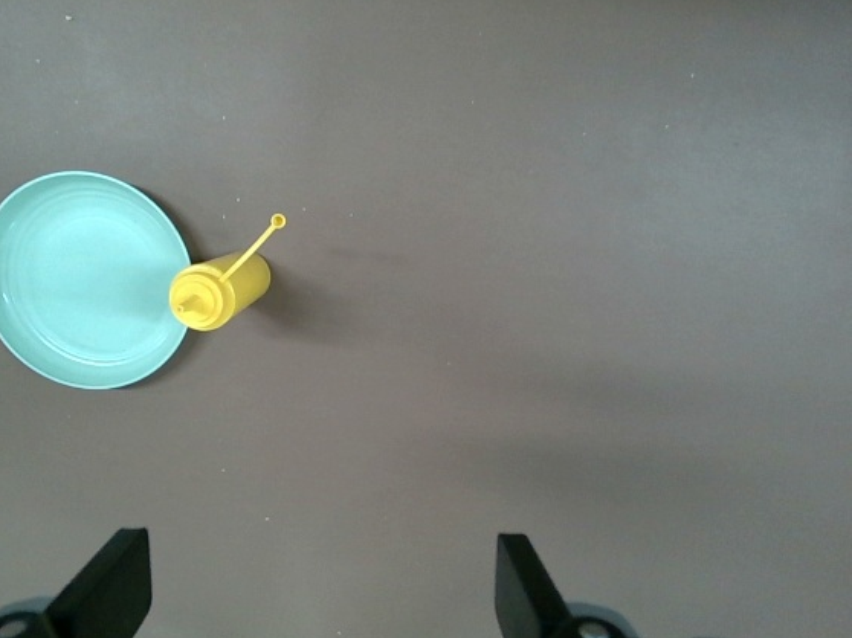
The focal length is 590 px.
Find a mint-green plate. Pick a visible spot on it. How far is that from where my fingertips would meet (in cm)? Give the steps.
Where the fingertips would meet: at (328, 545), depth ≈ 16.4 cm
Mint-green plate: at (80, 258), depth ≈ 54.6 cm
Forward = object depth − fingertip depth = 54.6 − 16.4 = 38.2 cm
Right of the fingertips ≈ -25.6 cm
Down from the fingertips ≈ -12.7 cm
Total distance = √(forward² + right² + down²) = √(38.2² + (-25.6)² + (-12.7)²) = 47.7 cm
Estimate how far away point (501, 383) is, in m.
0.563
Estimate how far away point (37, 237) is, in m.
0.541
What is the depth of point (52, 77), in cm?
51.9
